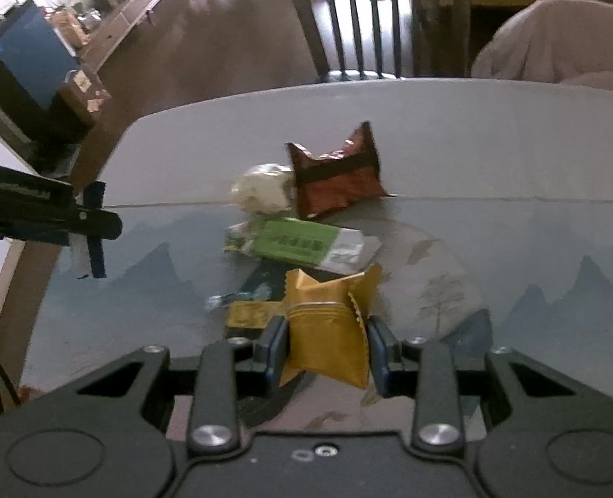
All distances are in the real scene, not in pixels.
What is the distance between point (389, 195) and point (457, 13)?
57.2cm

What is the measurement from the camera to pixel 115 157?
0.553 meters

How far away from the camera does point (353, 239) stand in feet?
1.172

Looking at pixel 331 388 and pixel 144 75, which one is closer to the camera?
pixel 331 388

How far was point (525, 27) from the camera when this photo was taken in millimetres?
505

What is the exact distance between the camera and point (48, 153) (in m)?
1.848

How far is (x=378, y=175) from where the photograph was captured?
37.6 centimetres

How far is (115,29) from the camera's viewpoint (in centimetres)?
211.8

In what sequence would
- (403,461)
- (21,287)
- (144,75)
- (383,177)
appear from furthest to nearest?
(144,75) → (21,287) → (383,177) → (403,461)

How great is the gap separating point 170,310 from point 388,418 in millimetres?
250

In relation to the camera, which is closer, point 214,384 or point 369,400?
point 214,384

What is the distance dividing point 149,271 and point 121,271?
0.150 ft

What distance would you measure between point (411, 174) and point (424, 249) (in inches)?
3.51

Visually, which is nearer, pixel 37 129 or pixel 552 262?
pixel 552 262

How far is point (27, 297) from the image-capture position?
151.4 centimetres

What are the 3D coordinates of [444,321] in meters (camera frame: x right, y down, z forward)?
(0.119, 0.064, 0.319)

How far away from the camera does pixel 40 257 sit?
1606mm

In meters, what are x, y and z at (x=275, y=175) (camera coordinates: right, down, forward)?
(-0.033, -0.076, 0.393)

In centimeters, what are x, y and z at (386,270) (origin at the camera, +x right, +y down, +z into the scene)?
(7.4, 2.0, 35.5)

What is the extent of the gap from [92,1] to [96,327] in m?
2.903

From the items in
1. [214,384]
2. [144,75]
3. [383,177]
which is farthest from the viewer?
[144,75]

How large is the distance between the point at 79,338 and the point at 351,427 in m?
0.343

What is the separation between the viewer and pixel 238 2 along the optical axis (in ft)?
7.713
